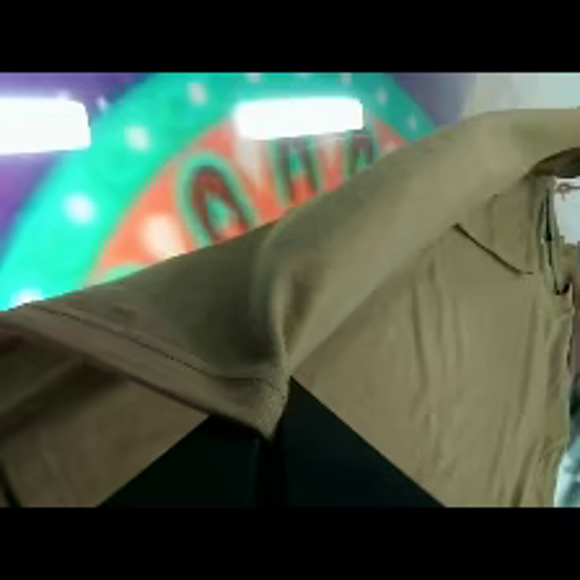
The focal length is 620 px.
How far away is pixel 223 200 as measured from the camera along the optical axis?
0.287 metres

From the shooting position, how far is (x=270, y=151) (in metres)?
0.309

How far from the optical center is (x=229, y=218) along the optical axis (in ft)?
0.953

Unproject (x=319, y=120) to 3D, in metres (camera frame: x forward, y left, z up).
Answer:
(0.336, -0.027, 0.097)

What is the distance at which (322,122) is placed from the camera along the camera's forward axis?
13.33 inches

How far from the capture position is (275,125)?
0.310 meters

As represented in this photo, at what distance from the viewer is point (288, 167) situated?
0.319m

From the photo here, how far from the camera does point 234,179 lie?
0.956ft

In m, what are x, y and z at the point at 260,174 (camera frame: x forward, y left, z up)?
(0.304, 0.005, 0.061)

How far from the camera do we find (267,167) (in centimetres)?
30.7

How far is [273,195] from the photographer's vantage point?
311 millimetres
